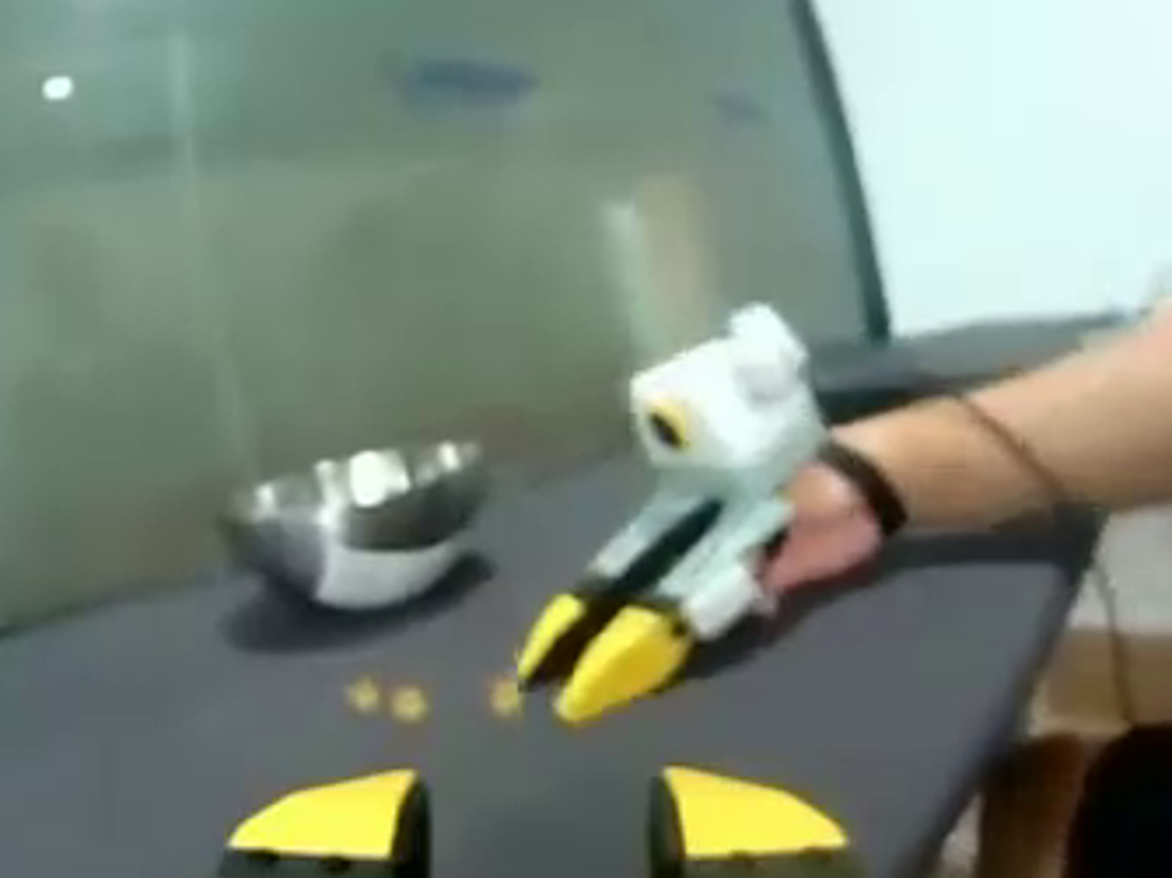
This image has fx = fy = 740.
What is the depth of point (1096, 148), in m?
1.106
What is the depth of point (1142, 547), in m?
1.140
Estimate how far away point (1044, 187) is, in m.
1.224
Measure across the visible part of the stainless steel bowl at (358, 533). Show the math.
Physical size ~ 16.1 cm
Opposite edges: (242, 556), (478, 508)
Apparent size = sqrt((478 - 242)**2 + (556 - 508)**2) = 241 px
